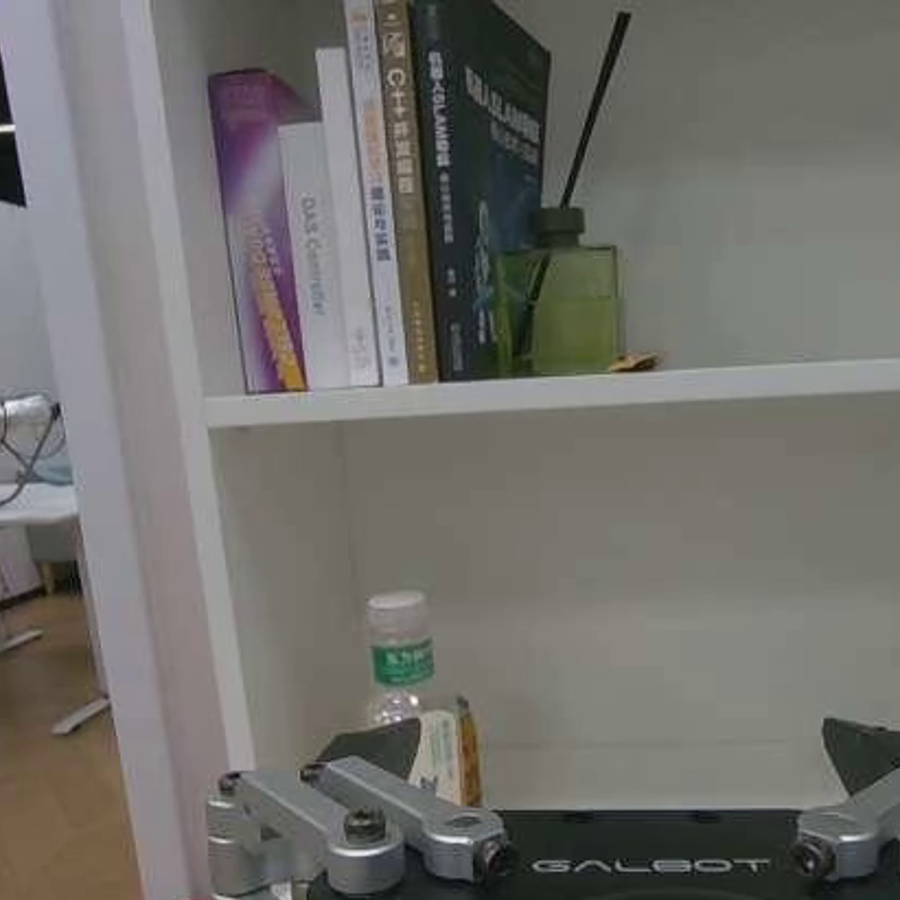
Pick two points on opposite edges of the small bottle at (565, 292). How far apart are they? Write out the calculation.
Actual size ≈ 8.7 cm
Endpoints: (500, 292), (620, 292)
Apparent size = 620 - 500 = 120 px
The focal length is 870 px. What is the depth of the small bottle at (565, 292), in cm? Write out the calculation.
Depth = focal length × actual size / apparent size = 870 × 8.7 / 120 = 63.1 cm
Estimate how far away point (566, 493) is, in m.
0.769
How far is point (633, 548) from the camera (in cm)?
77.4
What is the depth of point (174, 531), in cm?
80.9
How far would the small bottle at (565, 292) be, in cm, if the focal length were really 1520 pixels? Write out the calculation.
Depth = focal length × actual size / apparent size = 1520 × 8.7 / 120 = 110.2 cm
